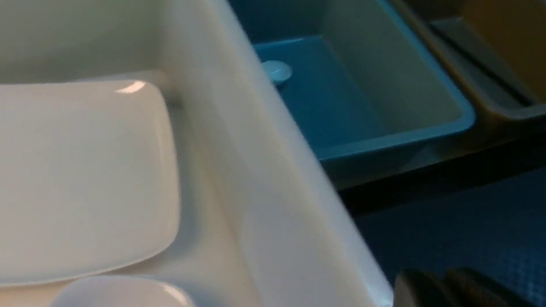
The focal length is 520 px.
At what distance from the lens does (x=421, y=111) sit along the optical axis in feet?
1.996

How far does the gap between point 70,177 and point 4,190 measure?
0.063 meters

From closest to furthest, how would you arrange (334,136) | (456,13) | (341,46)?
1. (334,136)
2. (341,46)
3. (456,13)

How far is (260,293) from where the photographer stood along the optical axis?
1.493 ft

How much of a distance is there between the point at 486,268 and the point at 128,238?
14.11 inches

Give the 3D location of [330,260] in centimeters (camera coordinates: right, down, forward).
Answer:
(3.8, 7.2, 34.9)

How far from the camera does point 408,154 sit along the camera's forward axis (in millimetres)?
547

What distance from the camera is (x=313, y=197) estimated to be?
0.370 meters

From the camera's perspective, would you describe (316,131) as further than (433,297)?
Yes

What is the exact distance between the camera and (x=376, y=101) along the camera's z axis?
672mm

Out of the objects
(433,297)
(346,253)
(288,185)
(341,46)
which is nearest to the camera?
(433,297)

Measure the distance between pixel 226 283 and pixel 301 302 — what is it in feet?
0.330

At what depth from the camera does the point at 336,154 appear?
19.15 inches

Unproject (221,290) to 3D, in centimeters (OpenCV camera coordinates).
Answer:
(-4.6, 12.4, 46.3)

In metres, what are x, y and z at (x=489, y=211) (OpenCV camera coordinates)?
(0.239, 0.065, 0.594)

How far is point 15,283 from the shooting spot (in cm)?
42.2

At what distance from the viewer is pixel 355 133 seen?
637 millimetres

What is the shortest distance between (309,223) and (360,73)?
37.5cm

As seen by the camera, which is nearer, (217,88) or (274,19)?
(217,88)

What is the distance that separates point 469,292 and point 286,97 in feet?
1.842

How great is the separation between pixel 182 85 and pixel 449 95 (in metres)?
0.291

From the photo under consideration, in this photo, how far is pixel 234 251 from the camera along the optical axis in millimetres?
493

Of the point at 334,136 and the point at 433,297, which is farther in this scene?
the point at 334,136
